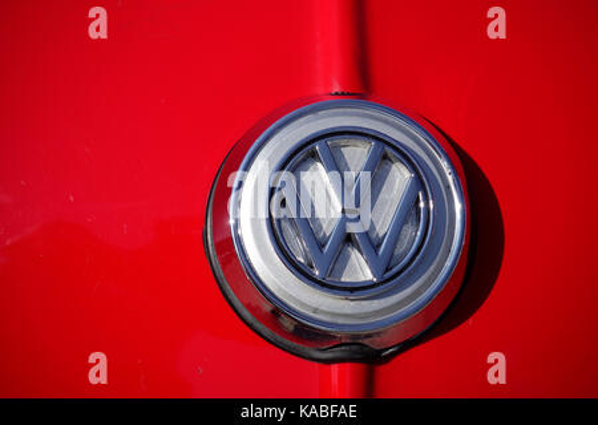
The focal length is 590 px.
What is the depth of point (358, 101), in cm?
21.6
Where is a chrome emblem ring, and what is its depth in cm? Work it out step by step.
Position in the image: (339, 227)
Edges: (214, 270), (461, 185)
Apparent size = sqrt((461 - 214)^2 + (270 - 185)^2) = 261 px
Actual size: about 9.2 cm
Depth = focal length * actual size / apparent size = 590 * 9.2 / 261 = 20.8 cm
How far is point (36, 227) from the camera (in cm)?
21.9
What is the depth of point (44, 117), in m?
0.23
